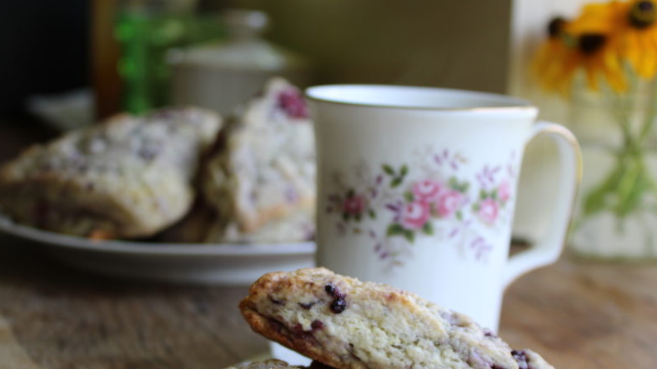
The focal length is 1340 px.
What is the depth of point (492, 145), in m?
0.493
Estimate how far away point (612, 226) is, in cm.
71.3
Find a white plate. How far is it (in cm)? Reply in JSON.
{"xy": [152, 252], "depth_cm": 59.3}
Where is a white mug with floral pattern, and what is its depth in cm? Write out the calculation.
Location: (431, 190)
Edge pixels: (316, 143), (562, 243)
Size in the image = sqrt((562 - 316)^2 + (243 - 143)^2) = 266 px
True size ≈ 9.8 cm
Depth = focal length * true size / size in the image = 1340 * 9.8 / 266 = 49.4 cm
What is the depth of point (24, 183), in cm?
61.4
